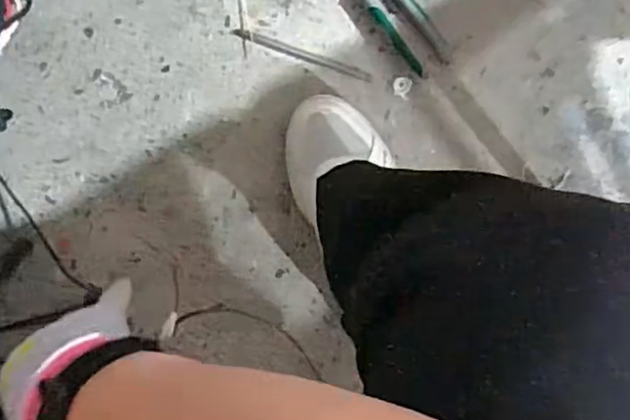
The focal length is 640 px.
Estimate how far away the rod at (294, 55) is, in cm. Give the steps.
Edges: (232, 30), (371, 80)
Actual size: about 14.9 cm
Size in pixels = sqrt((371 - 232)^2 + (80 - 30)^2) = 148 px
Depth = focal length * actual size / size in pixels = 640 * 14.9 / 148 = 64.4 cm
